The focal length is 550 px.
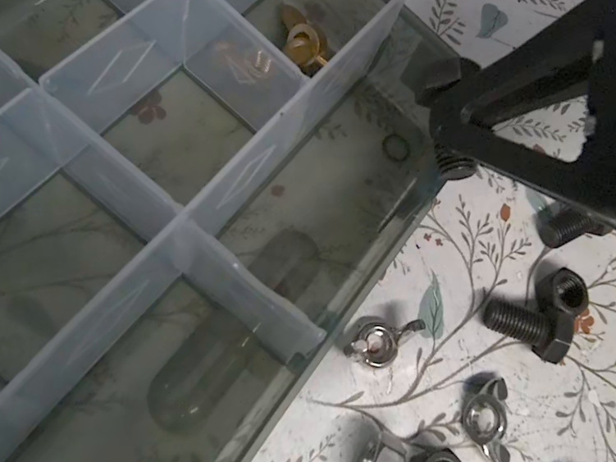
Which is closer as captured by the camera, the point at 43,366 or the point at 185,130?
the point at 43,366

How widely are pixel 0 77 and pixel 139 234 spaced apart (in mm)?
70

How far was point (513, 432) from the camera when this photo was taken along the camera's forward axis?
250 millimetres

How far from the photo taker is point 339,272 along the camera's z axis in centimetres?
25.7

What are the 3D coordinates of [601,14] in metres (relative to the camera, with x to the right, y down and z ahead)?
(0.082, -0.056, 0.148)

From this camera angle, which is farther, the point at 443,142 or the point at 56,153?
the point at 56,153

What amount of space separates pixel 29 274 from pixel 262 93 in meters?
0.115

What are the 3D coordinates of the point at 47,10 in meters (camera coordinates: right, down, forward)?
(-0.115, -0.093, 0.268)

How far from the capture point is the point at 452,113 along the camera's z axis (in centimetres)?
18.8

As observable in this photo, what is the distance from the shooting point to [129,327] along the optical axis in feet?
0.733

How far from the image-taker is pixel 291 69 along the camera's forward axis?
22.2 centimetres

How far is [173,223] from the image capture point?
18.6 centimetres

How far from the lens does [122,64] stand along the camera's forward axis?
22.9 centimetres

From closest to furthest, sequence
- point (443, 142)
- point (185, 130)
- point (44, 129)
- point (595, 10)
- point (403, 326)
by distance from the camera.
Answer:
1. point (595, 10)
2. point (443, 142)
3. point (44, 129)
4. point (403, 326)
5. point (185, 130)

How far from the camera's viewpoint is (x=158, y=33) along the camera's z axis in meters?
0.235

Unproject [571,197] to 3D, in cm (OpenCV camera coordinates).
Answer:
(7.4, -0.9, 14.7)

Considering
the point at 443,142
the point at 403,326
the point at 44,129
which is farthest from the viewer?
the point at 403,326

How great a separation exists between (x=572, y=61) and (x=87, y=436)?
0.206m

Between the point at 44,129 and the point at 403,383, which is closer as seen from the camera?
the point at 44,129

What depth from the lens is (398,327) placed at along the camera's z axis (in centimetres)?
25.7

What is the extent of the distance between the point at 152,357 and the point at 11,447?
0.175 feet

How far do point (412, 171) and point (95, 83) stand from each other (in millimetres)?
152

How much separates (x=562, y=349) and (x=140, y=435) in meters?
0.188
